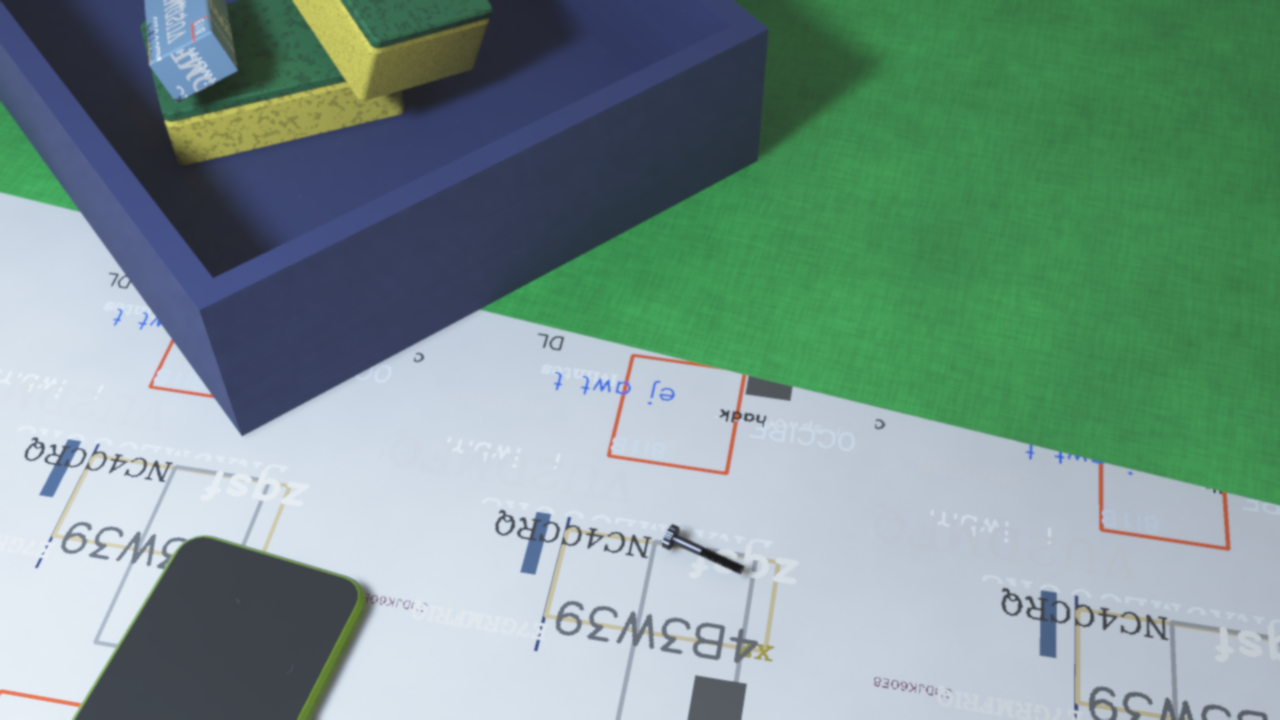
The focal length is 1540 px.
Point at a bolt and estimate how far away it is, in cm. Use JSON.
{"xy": [698, 549], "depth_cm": 56.0}
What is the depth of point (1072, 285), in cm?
64.9
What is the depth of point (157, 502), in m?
0.580
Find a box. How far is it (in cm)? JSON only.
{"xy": [189, 44], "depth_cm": 63.4}
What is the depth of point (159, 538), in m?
0.570
